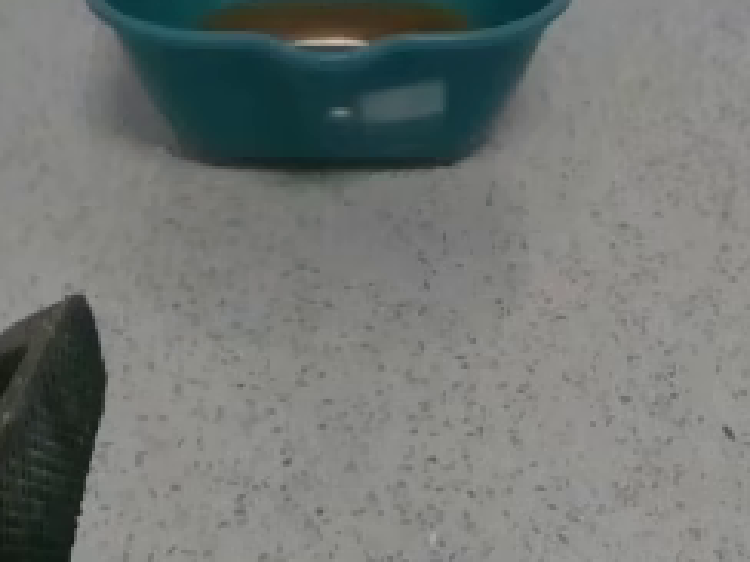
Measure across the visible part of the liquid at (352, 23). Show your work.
Real size ~ 14.4 cm
Opposite edges: (204, 23), (468, 23)
Apparent size = 468 - 204 = 264 px
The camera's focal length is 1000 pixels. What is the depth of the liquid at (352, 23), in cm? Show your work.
Distance from the camera = focal length * real size / apparent size = 1000 * 14.4 / 264 = 54.5 cm
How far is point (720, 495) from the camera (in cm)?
33.4
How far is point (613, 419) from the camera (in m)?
0.358
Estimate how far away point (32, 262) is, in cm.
41.1
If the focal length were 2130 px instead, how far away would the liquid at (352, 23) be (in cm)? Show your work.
Distance from the camera = focal length * real size / apparent size = 2130 * 14.4 / 264 = 116.2 cm
